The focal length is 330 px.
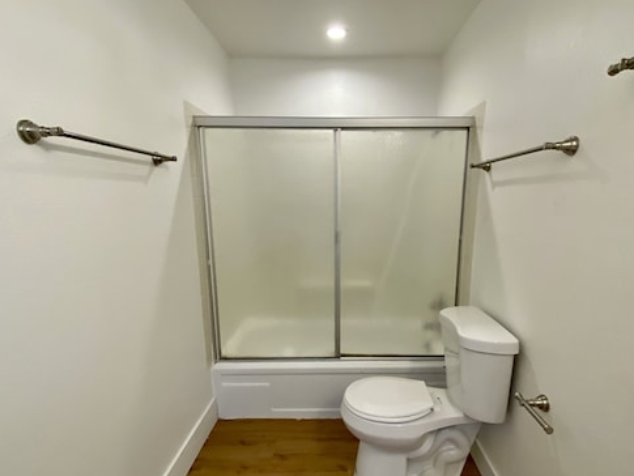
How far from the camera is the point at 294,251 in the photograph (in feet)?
6.68

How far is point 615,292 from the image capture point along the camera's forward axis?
29.4 inches

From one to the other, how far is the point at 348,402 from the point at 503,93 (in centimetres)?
152

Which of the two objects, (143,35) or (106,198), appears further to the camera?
(143,35)

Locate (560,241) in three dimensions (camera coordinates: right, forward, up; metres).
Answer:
(0.77, 0.96, -0.01)

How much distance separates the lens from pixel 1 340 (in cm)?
80

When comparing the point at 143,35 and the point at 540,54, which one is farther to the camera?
the point at 143,35

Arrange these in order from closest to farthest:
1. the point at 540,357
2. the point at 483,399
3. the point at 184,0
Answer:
the point at 540,357
the point at 483,399
the point at 184,0

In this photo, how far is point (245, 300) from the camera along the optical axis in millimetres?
2091

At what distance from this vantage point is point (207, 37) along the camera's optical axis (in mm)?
2088

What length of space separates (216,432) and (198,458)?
0.65 feet

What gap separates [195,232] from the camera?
6.02 feet

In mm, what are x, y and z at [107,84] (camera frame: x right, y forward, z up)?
(-678, 1182, 499)

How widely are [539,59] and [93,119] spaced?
4.91ft

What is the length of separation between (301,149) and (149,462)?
5.41 feet

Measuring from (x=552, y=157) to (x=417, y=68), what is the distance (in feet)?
5.81

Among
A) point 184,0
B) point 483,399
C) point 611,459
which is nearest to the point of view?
point 611,459

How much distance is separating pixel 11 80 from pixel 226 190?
1.14 metres

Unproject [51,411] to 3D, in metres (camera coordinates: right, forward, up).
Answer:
(-0.70, 0.92, -0.47)

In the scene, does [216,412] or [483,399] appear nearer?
[483,399]

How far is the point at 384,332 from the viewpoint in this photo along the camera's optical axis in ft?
6.64

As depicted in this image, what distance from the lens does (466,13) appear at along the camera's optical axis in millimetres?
1774

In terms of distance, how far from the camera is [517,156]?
118 centimetres
